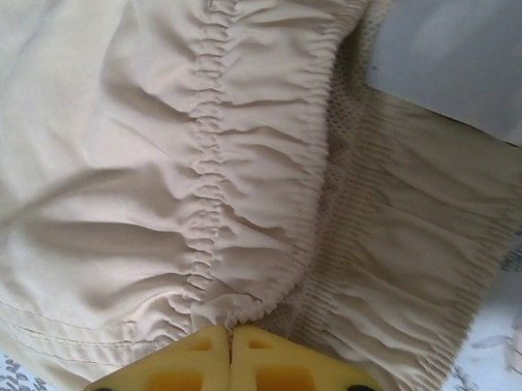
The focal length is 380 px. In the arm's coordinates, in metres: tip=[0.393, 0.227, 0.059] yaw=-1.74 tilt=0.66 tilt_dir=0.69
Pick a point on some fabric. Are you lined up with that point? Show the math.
Fabric: pixel (119, 153)
Spot straight below the gripper: (264, 319)
Gap right in the picture ≈ -0.069 m
Gap up in the picture ≈ 0.053 m
Picture right, in the arm's axes = (cos(yaw), sin(yaw)) = (cos(-1.74), sin(-1.74)) = (-0.168, -0.986)
Picture up, in the arm's axes = (-sin(yaw), cos(yaw)) = (0.986, -0.168)
Move = gap right × picture right + gap up × picture up = -0.069 × (-0.168, -0.986) + 0.053 × (0.986, -0.168) = (0.064, 0.059) m
Target = tip + move = (0.393, 0.227) + (0.064, 0.059) = (0.457, 0.286) m
Distance to move = √(0.064² + 0.059²) = 0.087 m
Lined up (within 0.02 m)? 0.087 ≥ 0.02, so no
